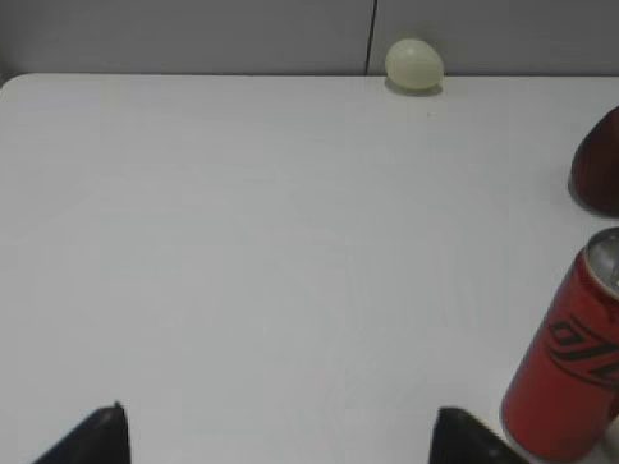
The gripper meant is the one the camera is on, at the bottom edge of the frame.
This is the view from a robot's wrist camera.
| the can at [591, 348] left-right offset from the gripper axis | 148 mm right |
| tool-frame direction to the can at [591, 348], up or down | down |
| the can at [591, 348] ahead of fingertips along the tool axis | 163 mm |
